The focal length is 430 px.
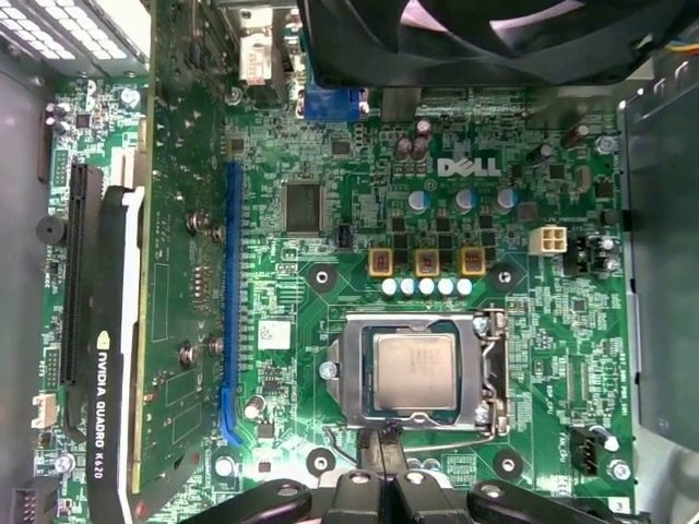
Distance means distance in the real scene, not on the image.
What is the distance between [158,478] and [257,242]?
0.307 feet

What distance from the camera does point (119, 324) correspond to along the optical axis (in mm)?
109

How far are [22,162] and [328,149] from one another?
5.07 inches

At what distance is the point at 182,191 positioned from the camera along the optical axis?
130mm

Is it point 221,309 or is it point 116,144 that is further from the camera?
point 116,144

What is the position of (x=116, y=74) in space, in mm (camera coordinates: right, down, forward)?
(-102, -85, 188)

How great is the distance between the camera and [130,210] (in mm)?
112

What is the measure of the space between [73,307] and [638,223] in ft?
0.777

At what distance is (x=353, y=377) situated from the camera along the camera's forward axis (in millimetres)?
173

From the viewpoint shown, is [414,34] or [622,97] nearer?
[414,34]

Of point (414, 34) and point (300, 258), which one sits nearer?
point (414, 34)

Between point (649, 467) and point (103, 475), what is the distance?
0.203 metres

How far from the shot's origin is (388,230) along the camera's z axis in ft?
0.592

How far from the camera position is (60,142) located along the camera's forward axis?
18.7cm

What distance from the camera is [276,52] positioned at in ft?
0.560

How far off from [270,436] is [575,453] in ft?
0.397

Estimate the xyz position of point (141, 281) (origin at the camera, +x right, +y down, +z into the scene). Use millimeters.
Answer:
(-53, 3, 110)

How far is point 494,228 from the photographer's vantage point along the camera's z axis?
0.179m

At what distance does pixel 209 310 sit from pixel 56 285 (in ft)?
0.268

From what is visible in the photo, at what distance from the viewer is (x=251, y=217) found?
0.600 feet

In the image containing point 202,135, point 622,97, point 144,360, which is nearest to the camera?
point 144,360

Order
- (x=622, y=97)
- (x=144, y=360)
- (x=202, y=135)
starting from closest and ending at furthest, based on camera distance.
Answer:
(x=144, y=360)
(x=202, y=135)
(x=622, y=97)

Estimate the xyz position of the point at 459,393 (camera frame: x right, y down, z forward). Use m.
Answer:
(0.044, 0.050, 0.171)
